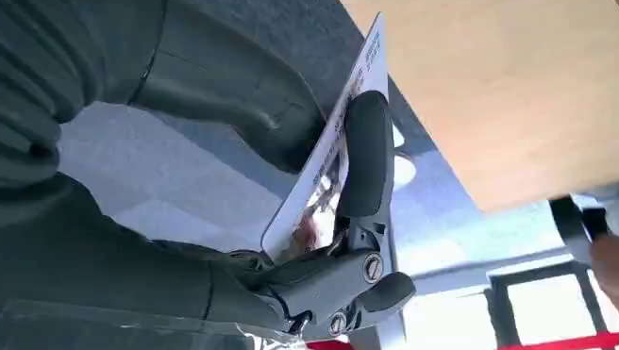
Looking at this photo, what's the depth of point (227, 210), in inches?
87.6 inches.
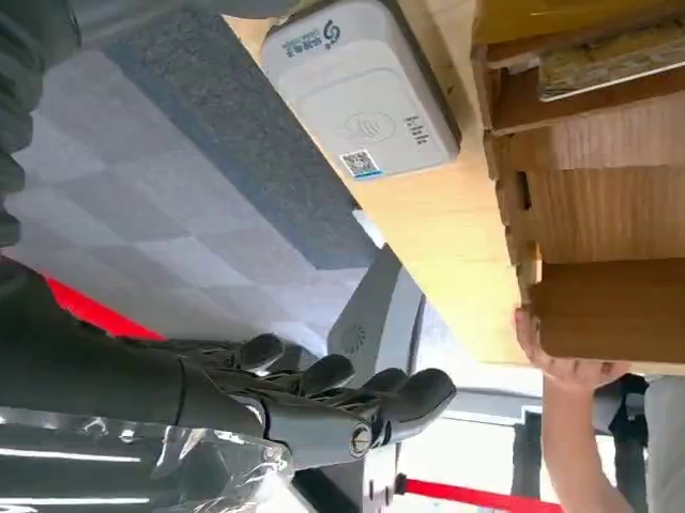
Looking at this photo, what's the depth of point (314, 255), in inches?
83.9 inches.
